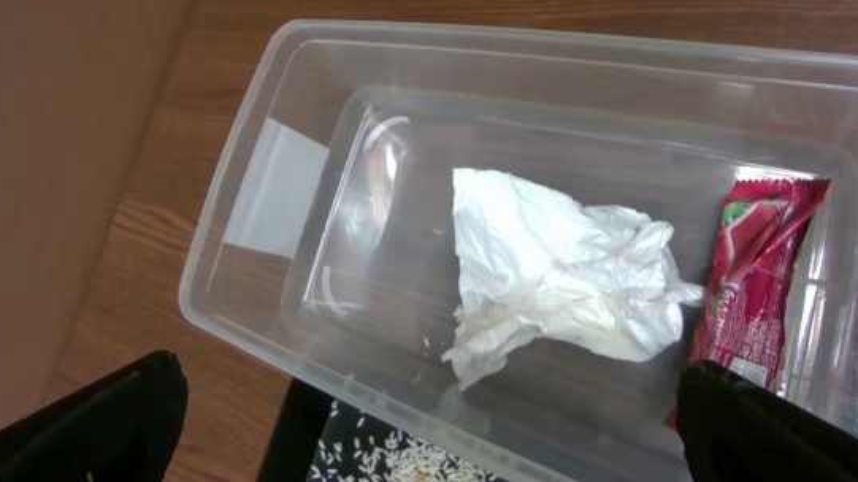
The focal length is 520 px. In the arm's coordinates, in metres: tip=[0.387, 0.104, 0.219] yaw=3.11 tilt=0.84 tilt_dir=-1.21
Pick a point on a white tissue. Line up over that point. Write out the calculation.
White tissue: pixel (568, 278)
Spot straight below the gripper: (587, 366)
Gap right in the picture ≈ -0.002 m
Gap up in the picture ≈ 0.045 m
Picture right, in the arm's axes = (cos(yaw), sin(yaw)) = (cos(3.11), sin(3.11)) = (-1.000, 0.032)
Picture up, in the arm's axes = (-sin(yaw), cos(yaw)) = (-0.032, -1.000)
Move = gap right × picture right + gap up × picture up = -0.002 × (-1.000, 0.032) + 0.045 × (-0.032, -1.000) = (0.001, -0.045) m
Target = tip + move = (0.387, 0.104) + (0.001, -0.045) = (0.388, 0.059) m
Length of the move = √(0.001² + (-0.045)²) = 0.045 m
Lined up already (within 0.02 m)? 0.045 ≥ 0.02, so no
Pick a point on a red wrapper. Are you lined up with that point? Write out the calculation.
Red wrapper: pixel (769, 210)
Spot straight below the gripper: (587, 366)
Gap right in the picture ≈ 0.097 m
Gap up in the picture ≈ 0.075 m
Picture right, in the arm's axes = (cos(yaw), sin(yaw)) = (cos(3.11), sin(3.11)) = (-1.000, 0.032)
Picture up, in the arm's axes = (-sin(yaw), cos(yaw)) = (-0.032, -1.000)
Move = gap right × picture right + gap up × picture up = 0.097 × (-1.000, 0.032) + 0.075 × (-0.032, -1.000) = (-0.099, -0.072) m
Target = tip + move = (0.387, 0.104) + (-0.099, -0.072) = (0.288, 0.032) m
Length of the move = √((-0.099)² + (-0.072)²) = 0.122 m
Lined up (within 0.02 m)? 0.122 ≥ 0.02, so no
